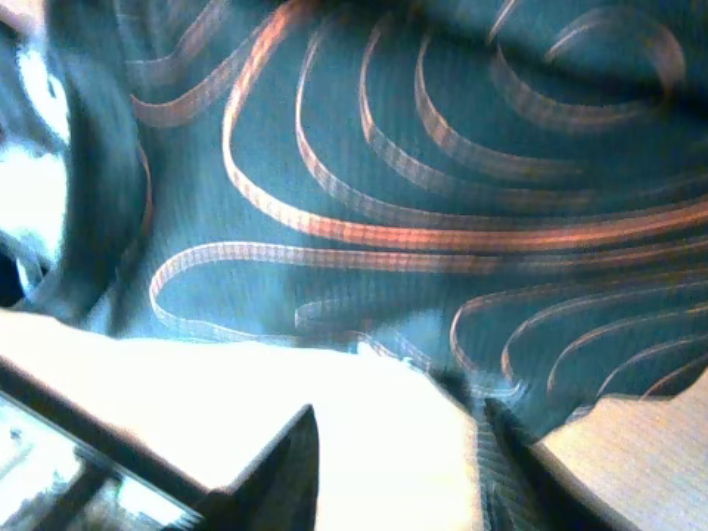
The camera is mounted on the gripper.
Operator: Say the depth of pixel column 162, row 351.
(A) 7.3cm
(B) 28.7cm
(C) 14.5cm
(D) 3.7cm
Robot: B
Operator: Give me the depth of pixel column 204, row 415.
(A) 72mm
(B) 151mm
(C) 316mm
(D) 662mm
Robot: C
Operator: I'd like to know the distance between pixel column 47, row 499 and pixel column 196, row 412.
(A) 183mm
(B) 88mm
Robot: A
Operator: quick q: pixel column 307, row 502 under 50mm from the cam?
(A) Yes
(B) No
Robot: B
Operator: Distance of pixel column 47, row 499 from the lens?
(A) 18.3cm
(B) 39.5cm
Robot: B
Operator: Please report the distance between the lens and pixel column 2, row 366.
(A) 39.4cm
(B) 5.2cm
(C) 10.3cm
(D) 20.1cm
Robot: A
